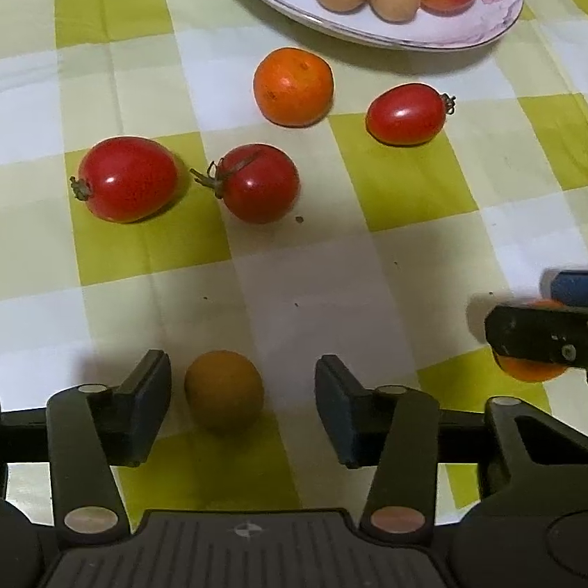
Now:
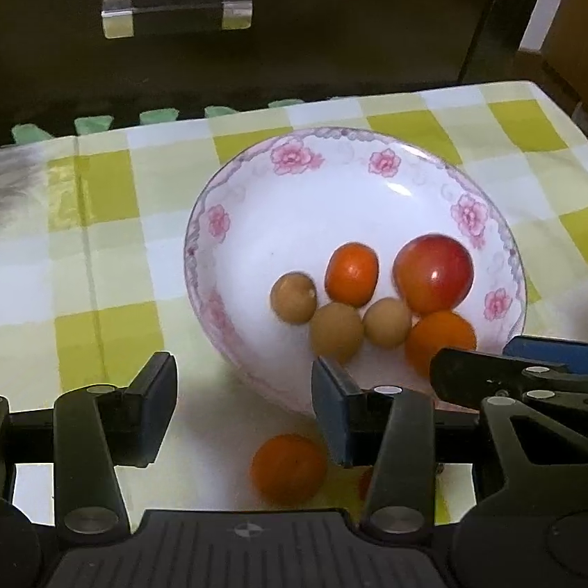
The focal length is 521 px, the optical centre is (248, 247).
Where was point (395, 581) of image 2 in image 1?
on the gripper
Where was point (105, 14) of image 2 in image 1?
out of view
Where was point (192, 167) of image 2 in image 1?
out of view
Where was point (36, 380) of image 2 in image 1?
[30, 24]
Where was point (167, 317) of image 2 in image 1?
out of view
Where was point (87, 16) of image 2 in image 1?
out of view
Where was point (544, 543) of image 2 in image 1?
on the gripper
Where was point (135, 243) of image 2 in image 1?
out of view
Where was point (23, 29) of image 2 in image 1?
out of view
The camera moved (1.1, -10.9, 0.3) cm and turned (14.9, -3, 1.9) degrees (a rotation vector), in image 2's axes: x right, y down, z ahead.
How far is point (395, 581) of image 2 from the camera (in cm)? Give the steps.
In image 1: it moves with the camera, so can't triangulate
Depth: about 4.9 cm
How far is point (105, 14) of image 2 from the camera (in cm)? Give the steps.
In image 1: out of view, so can't triangulate
Depth: about 27.2 cm
